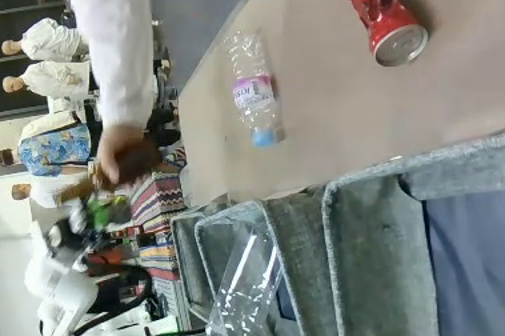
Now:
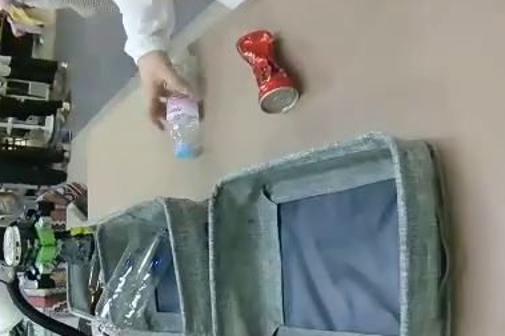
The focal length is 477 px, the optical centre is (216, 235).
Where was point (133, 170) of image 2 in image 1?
[232, 144]
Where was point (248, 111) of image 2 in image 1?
[359, 65]
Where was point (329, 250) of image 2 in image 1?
[504, 274]
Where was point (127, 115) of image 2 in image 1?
[212, 79]
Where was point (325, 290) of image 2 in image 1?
[499, 330]
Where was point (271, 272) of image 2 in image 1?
[420, 296]
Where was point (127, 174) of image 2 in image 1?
[225, 149]
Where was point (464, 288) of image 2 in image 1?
out of view
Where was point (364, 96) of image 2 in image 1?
out of view
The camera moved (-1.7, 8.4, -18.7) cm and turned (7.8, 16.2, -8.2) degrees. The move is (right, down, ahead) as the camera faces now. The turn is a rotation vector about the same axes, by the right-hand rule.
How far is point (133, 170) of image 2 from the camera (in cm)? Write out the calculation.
In image 1: (232, 144)
Lens distortion: small
Without the rotation = (232, 144) rotated by (-7.8, -16.2, 8.2) degrees = (104, 202)
Disparity in y = 202 - 170 = 32 px
Pixels from centre = 202 - 235 = -33 px
Depth = (focal length * move down - pixels from centre * move ahead) / disparity = (477 * 8.4 - (-33) * (-18.7)) / 32 = (4006.8 - 617.1) / 32 = 3389.7 / 32 = 105.9 cm
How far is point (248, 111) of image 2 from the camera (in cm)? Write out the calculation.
In image 1: (359, 65)
Lens distortion: too large to triangulate
Estimated depth ≈ 69.4 cm
